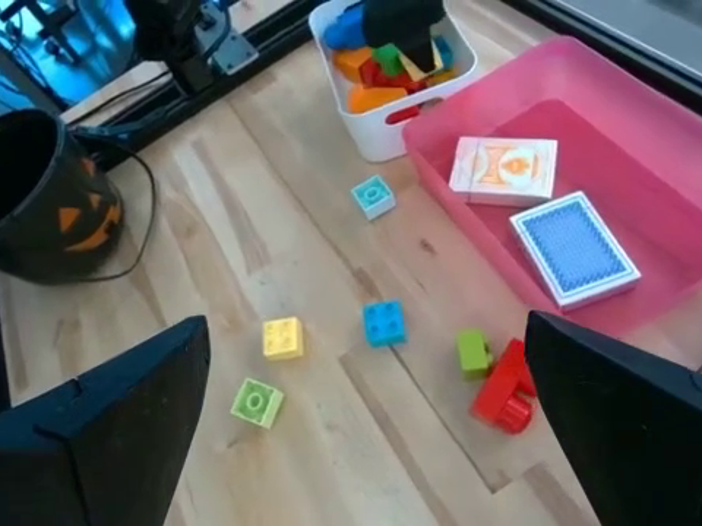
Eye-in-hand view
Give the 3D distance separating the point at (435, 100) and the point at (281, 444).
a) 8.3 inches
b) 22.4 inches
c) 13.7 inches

c

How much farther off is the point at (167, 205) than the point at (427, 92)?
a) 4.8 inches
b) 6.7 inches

a

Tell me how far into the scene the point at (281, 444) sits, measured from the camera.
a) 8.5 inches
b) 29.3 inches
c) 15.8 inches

c

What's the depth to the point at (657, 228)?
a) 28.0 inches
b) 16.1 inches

b

